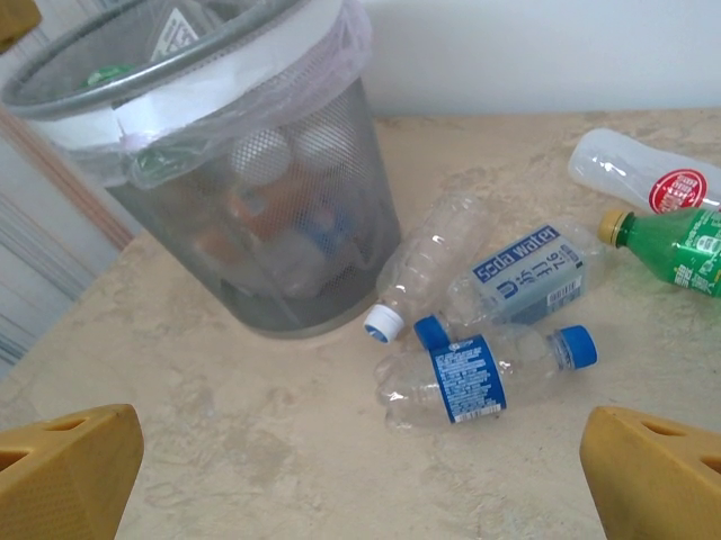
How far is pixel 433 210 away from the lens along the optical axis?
0.427m

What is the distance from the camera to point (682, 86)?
0.488 m

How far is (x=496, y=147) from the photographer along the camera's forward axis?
0.551 metres

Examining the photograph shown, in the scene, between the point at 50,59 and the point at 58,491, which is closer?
the point at 58,491

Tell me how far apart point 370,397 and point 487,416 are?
0.323ft

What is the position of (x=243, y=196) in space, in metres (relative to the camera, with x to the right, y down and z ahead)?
(-0.078, -0.049, 0.305)

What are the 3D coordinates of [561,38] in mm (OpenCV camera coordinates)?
(236, -265, 509)

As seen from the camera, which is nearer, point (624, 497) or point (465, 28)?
point (624, 497)

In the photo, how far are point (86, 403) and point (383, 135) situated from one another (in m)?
0.511

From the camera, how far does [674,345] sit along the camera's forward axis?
0.330m

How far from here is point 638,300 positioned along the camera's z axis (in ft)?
1.187

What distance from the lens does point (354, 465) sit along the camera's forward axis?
1.140 feet

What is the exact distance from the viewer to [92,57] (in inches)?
15.44

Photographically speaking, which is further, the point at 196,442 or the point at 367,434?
the point at 196,442

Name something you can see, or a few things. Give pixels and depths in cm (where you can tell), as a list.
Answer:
- green bottle [676, 242]: 32.6 cm
- clear liner [214, 84]

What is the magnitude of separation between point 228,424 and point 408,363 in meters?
0.194

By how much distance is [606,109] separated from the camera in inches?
21.42

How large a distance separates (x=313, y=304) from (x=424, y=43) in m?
0.402
